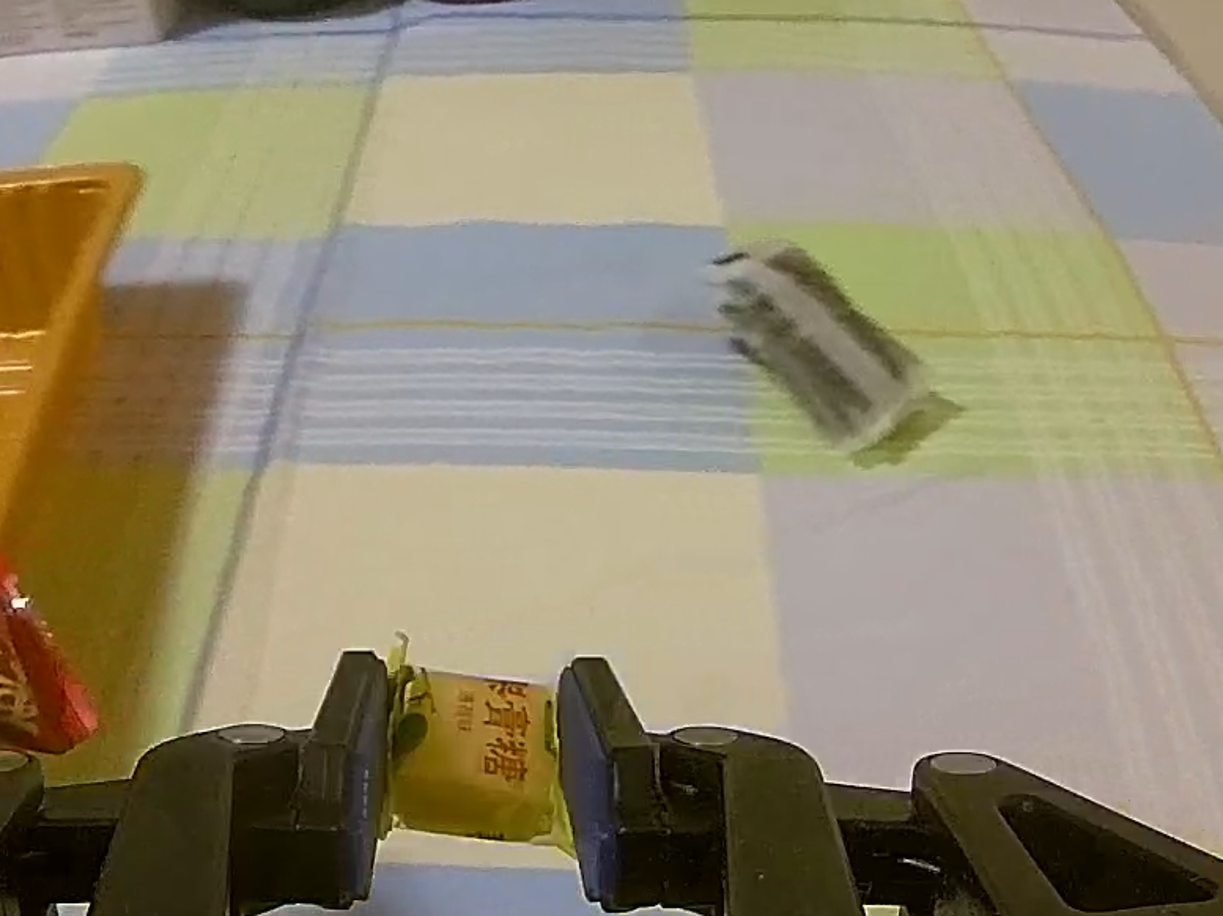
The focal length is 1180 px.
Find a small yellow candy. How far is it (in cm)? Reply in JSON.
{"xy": [472, 751], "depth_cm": 12.9}
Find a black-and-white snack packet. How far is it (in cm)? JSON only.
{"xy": [823, 339], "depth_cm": 38.6}
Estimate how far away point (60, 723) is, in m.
0.212
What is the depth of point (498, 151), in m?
0.553
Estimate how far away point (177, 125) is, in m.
0.609
